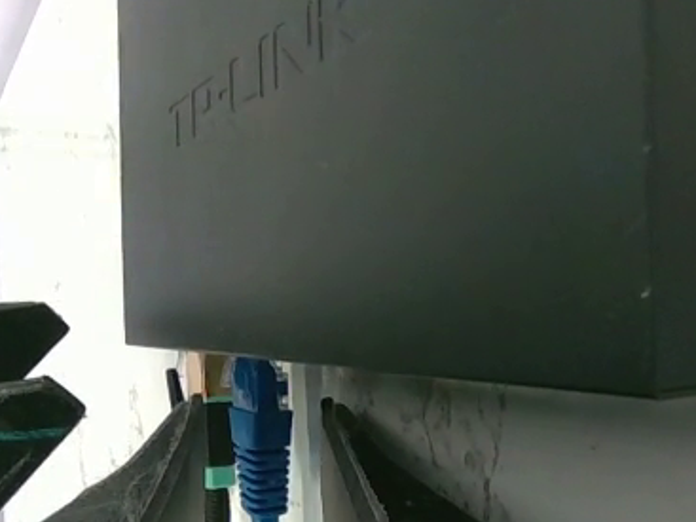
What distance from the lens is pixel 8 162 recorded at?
0.556 meters

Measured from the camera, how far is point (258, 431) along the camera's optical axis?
149 millimetres

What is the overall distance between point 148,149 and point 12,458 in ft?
0.253

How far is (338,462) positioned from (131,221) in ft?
0.333

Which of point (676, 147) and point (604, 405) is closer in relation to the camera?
point (676, 147)

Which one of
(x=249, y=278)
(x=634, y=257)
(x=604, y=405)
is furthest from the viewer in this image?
(x=249, y=278)

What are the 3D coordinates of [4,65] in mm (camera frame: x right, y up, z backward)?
(-267, 152, -562)

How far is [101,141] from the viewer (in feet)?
1.040

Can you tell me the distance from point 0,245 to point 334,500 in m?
0.580

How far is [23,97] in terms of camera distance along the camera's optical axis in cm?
49.1

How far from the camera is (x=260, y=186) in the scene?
0.127m

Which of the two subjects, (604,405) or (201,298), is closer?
(604,405)

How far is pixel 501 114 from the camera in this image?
8.0cm

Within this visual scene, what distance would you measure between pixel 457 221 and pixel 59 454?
1.237ft

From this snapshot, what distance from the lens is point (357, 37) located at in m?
0.103

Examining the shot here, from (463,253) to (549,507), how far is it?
0.145 feet

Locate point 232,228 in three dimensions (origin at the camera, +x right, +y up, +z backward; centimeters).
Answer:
(-2.1, 0.6, -13.6)

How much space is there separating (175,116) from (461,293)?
0.317 ft

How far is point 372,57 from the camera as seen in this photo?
0.099m

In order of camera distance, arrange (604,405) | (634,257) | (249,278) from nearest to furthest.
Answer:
(634,257) → (604,405) → (249,278)

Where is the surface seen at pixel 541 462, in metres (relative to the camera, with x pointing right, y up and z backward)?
(0.027, -0.029, -0.107)

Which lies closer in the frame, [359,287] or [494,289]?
[494,289]

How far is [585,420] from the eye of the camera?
0.101 meters
